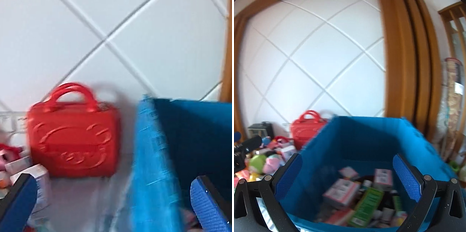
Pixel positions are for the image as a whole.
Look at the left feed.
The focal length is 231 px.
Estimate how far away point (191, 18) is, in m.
0.748
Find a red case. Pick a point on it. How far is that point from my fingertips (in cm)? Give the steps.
Where the fingertips would meet: pixel (110, 175), depth: about 13.1 cm
Red case: pixel (72, 141), depth: about 68.1 cm
Ahead = object depth - fingertip depth = 68.1 - 13.1 = 55.0 cm
Right of the fingertips: about -11.4 cm
Down from the fingertips: about 4.5 cm
Total distance = sqrt(ahead^2 + right^2 + down^2) = sqrt(55.0^2 + (-11.4)^2 + 4.5^2) = 56.3 cm
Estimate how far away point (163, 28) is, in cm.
75.5
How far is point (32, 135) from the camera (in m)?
0.666
